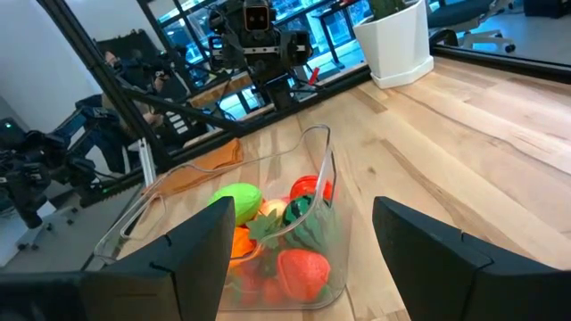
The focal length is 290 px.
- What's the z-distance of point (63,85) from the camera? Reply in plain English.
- Measured from the camera, point (63,85) is 3232 mm away.
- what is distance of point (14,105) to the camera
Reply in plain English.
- The depth of point (14,105) is 3243 mm.
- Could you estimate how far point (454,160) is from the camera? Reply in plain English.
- The camera depth at point (454,160) is 348 mm.
